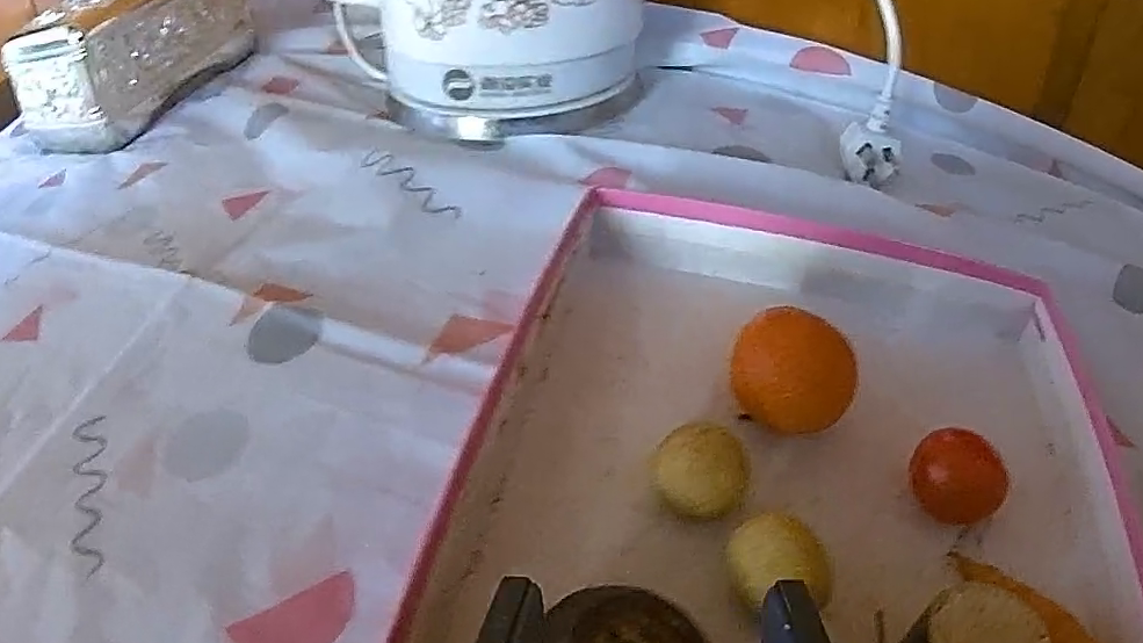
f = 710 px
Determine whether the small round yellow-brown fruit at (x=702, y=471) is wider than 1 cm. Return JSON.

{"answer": true}

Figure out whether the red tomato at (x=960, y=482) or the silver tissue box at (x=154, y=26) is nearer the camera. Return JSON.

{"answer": "red tomato"}

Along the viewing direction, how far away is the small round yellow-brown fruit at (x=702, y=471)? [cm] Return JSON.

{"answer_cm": 18.4}

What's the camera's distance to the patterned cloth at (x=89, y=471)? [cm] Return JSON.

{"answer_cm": 18.4}

